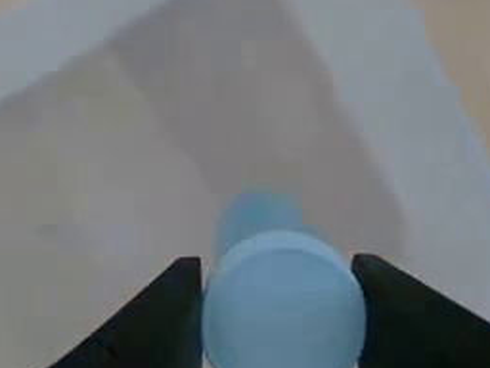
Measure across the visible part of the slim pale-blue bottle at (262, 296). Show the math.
Physical span ≈ 2.4 cm
Edge pixels: (205, 288), (364, 312)
Apparent span = √((364 − 205)² + (312 − 288)²) = 161 px
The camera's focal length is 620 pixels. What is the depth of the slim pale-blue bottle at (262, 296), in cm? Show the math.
Depth = focal length × physical span / apparent span = 620 × 2.4 / 161 = 9.2 cm
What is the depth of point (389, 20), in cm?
19.6
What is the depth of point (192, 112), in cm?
19.6
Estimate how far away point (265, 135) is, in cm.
19.8
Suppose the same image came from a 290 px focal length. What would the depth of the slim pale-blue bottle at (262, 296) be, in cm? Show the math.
Depth = focal length × physical span / apparent span = 290 × 2.4 / 161 = 4.3 cm
